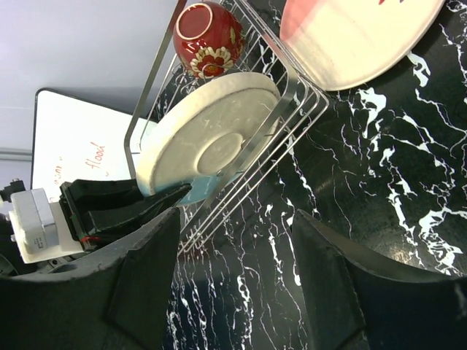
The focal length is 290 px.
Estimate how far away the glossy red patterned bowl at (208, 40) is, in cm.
43.1
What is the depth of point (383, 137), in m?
0.31
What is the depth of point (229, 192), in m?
0.51
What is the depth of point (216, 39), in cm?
40.7
